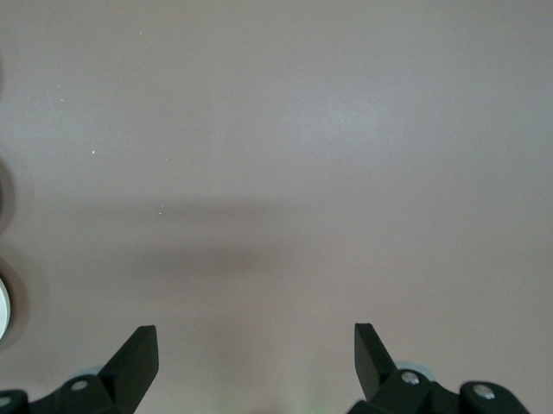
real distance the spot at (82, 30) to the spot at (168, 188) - 12 inches
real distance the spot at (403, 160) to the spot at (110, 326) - 25 inches
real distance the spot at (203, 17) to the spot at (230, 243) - 15 inches
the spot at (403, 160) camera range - 23 inches
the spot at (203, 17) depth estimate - 22 inches
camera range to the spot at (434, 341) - 25 inches
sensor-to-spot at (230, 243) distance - 24 inches
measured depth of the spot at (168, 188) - 24 inches
